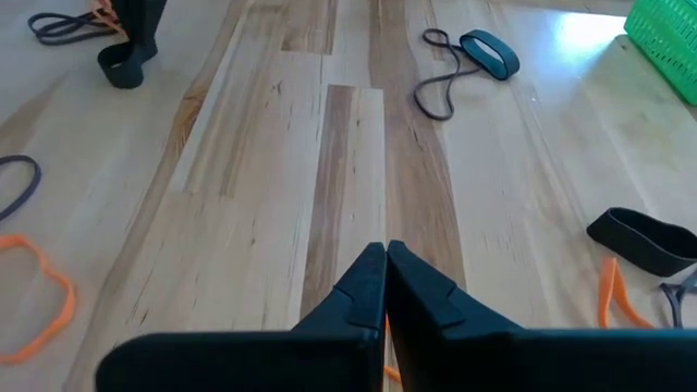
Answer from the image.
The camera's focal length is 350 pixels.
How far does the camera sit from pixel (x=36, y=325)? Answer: 6.3 inches
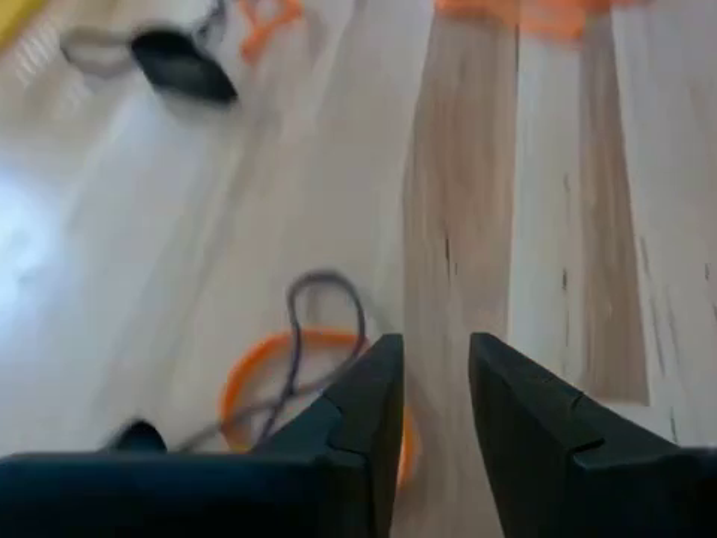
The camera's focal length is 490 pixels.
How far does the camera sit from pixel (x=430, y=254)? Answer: 6.9 inches
